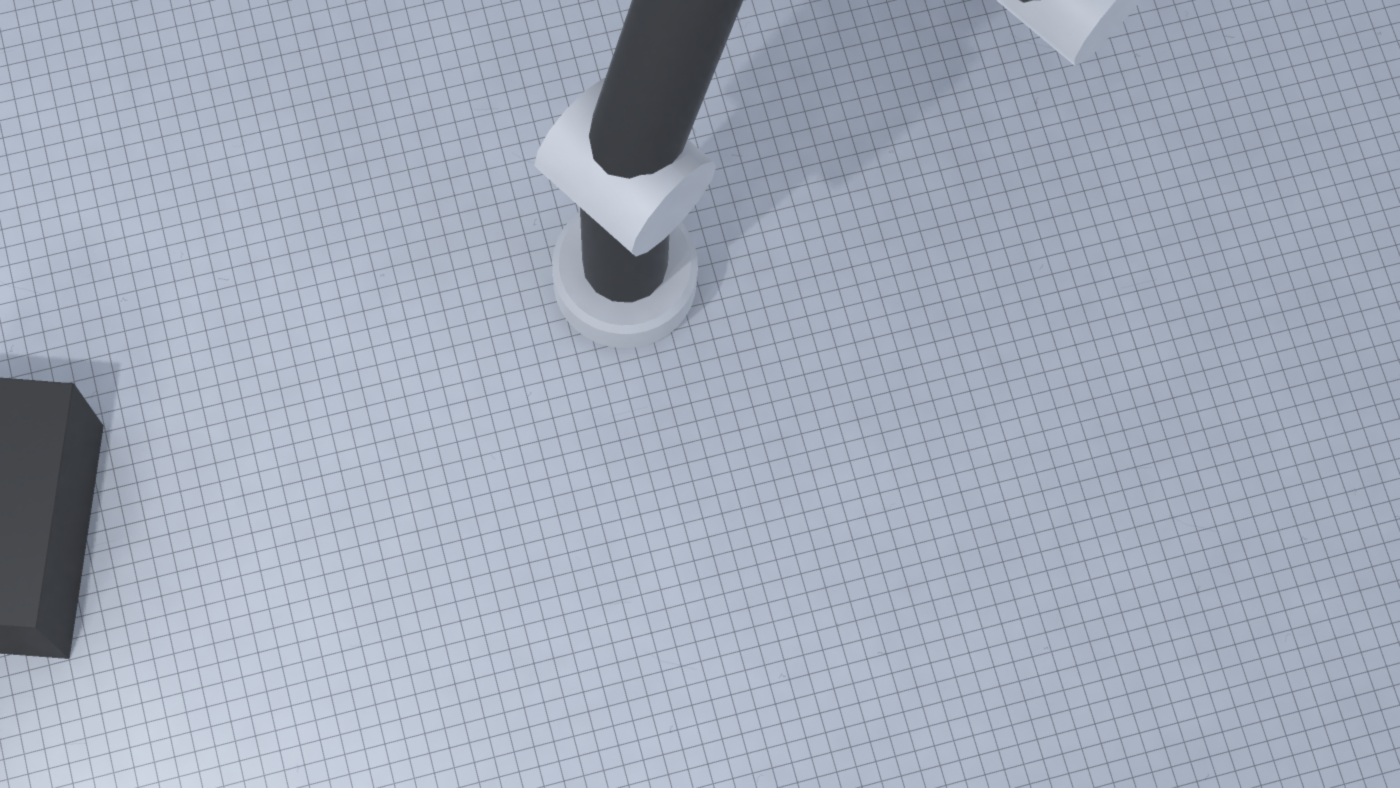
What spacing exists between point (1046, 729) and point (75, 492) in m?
0.563

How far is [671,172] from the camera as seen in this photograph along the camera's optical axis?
51.66 inches

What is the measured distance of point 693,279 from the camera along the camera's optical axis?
1.492 meters

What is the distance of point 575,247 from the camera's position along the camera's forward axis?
1.493m

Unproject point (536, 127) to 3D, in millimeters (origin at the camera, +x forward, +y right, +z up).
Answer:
(1551, -99, 162)

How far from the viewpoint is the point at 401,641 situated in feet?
4.784

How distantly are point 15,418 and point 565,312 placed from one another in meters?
0.318

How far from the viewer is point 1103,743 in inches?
57.21

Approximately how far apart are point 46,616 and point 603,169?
392 millimetres

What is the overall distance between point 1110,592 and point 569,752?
32.5cm

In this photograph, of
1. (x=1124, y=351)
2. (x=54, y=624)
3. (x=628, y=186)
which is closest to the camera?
(x=628, y=186)

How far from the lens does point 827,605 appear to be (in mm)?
1471

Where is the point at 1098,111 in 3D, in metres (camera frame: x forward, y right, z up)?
(1.565, 0.244, 0.173)

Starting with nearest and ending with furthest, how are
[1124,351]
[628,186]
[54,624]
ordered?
[628,186], [54,624], [1124,351]

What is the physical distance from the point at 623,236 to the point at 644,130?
0.072 m

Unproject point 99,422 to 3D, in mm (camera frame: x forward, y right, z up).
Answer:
(1477, -347, -16)

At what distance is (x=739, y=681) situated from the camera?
145.7 cm

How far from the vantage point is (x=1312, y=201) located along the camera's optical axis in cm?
155.2

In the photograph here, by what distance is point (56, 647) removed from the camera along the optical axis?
141.6 centimetres

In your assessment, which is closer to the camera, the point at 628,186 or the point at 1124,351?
the point at 628,186

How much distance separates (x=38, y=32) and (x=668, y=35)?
522 mm

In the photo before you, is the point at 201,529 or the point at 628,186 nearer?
the point at 628,186

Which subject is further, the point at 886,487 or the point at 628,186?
the point at 886,487
